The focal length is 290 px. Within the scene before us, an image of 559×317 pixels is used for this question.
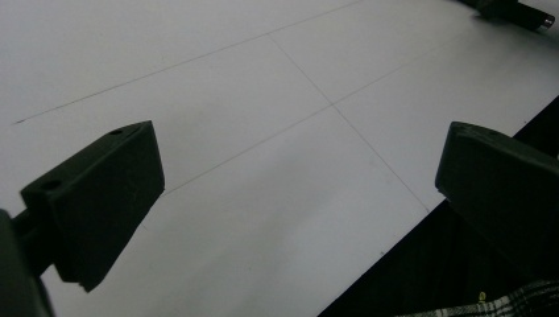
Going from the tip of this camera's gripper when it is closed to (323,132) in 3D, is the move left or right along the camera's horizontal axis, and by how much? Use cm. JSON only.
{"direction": "right", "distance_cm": 2.9}

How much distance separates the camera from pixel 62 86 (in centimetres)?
19.9

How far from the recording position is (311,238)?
17.7 cm

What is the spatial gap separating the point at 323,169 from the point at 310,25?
15.4cm

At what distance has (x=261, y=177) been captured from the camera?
7.54 inches

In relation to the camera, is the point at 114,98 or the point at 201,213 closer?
the point at 201,213

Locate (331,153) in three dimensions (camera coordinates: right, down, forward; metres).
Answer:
(0.038, -0.004, 0.210)

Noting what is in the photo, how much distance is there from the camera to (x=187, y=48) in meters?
0.24

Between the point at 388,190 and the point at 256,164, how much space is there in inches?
3.74

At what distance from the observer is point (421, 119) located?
0.24 m

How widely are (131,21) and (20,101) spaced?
4.09 inches

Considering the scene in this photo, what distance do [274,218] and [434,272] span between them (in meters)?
0.11

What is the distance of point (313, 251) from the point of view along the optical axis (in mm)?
174

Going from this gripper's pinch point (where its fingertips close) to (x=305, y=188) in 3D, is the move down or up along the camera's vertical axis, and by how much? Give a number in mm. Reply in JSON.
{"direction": "down", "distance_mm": 24}

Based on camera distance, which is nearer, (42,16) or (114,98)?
(114,98)

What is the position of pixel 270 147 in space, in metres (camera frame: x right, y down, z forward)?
(-0.006, -0.008, 0.204)

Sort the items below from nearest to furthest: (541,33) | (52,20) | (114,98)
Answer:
(114,98) → (52,20) → (541,33)

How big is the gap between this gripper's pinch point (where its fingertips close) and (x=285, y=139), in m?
0.10

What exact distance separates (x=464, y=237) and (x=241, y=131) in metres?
0.17

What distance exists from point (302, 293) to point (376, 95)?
0.558 feet

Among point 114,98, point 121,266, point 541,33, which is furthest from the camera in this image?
point 541,33

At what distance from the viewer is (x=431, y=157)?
223 mm

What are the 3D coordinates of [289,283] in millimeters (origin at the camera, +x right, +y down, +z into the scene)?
(6, 71, 163)

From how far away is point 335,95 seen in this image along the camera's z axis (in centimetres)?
23.8

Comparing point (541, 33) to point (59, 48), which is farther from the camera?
point (541, 33)

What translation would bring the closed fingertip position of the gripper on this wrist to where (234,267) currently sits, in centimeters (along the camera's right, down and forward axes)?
(-3.1, 6.6, 5.4)

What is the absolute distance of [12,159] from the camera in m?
0.17
